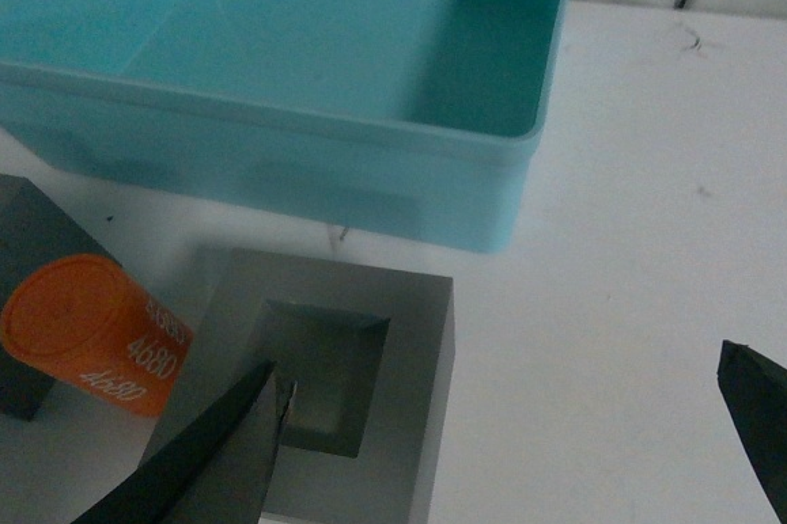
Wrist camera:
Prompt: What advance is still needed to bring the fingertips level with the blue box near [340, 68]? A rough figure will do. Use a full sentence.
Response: Along the gripper's pointing direction, the blue box near [340, 68] lies ahead of the fingertips by 13 in.

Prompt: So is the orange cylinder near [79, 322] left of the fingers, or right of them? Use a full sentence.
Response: The orange cylinder near [79, 322] is positioned to the gripper's left.

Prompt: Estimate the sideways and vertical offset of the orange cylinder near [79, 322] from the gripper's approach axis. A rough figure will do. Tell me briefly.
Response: The gripper should go 6 in left and 2 in down.

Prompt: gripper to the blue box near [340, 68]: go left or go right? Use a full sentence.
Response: The lateral correction needed for the blue box near [340, 68] is to the left.

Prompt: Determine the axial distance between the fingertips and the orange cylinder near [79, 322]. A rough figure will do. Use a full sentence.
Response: The orange cylinder near [79, 322] lies ahead of the gripper tips, along the gripper axis, by 3 in.

